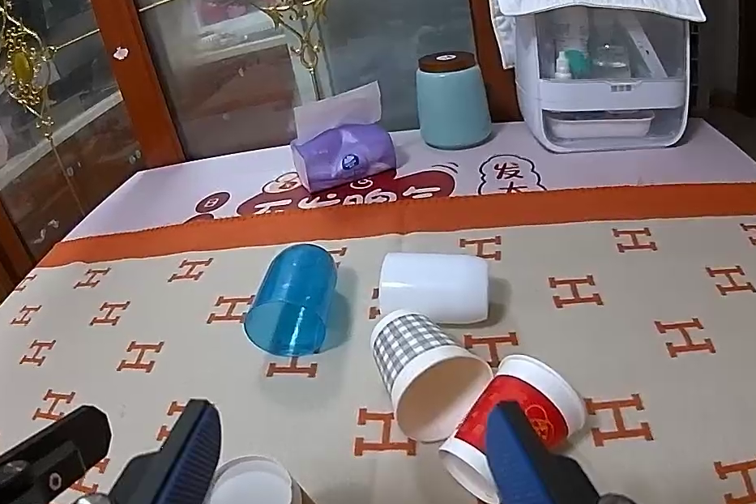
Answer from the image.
Query: Let's figure out how wide the blue plastic cup at <285, 321> is. Roughly is fine.
Result: Just about 64 millimetres.
Query: wondering how long the blue plastic cup at <285, 321> is
Roughly is fine.
Result: Around 106 millimetres, longest side.
Query: Which sits further from the lens, the white cup at <447, 288> or the red paper cup at <551, 405>?
Result: The white cup sits farther back.
